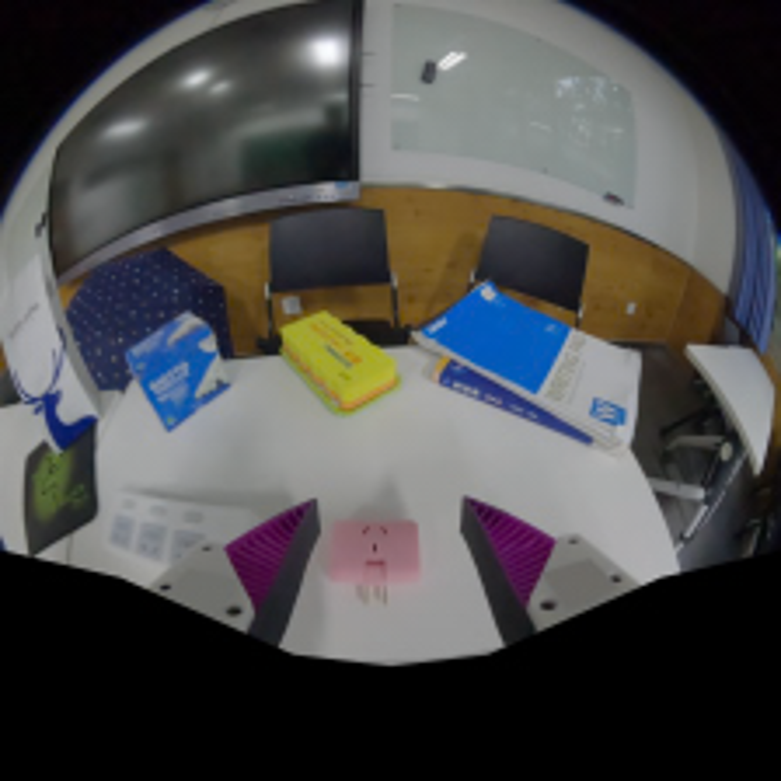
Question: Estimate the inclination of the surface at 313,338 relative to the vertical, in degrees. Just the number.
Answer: 87

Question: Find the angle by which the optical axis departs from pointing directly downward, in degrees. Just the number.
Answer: 48

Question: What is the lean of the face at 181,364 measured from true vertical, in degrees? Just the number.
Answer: 1

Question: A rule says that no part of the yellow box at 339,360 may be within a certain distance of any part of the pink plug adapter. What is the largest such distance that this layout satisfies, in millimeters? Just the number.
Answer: 126

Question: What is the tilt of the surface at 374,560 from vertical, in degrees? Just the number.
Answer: 83

